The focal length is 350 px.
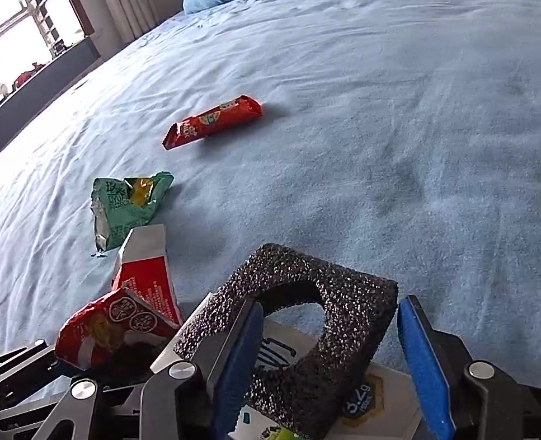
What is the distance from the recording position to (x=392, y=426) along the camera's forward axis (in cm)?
9.3

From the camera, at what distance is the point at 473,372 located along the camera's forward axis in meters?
0.07

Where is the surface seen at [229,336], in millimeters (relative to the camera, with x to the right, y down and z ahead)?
(-12, 33, 95)

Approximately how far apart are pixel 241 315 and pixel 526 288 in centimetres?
14.2

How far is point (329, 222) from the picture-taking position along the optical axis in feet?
0.71

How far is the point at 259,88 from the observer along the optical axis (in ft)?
1.36

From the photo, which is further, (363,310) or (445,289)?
(445,289)

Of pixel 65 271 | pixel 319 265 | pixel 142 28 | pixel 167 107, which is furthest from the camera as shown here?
pixel 142 28

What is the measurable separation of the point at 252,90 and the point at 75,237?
27.6 centimetres

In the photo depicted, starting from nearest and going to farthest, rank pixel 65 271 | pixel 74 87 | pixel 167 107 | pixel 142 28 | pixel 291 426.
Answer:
pixel 291 426 < pixel 65 271 < pixel 167 107 < pixel 74 87 < pixel 142 28

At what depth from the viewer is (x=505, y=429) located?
0.05m

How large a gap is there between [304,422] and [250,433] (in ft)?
0.08

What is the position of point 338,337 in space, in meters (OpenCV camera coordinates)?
(0.022, 0.040, 0.111)

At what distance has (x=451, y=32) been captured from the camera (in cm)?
36.4

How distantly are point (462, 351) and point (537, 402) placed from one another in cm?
2.6

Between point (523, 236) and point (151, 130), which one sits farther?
point (151, 130)

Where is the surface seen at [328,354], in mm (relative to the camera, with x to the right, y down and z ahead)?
(18, 45, 108)

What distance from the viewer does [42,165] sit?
2.030 ft

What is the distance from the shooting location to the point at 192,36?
2.961 ft

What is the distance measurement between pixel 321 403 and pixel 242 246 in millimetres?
143

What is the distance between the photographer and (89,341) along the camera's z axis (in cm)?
16.5

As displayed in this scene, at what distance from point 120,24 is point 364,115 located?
222.2 centimetres

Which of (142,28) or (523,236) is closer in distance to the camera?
(523,236)
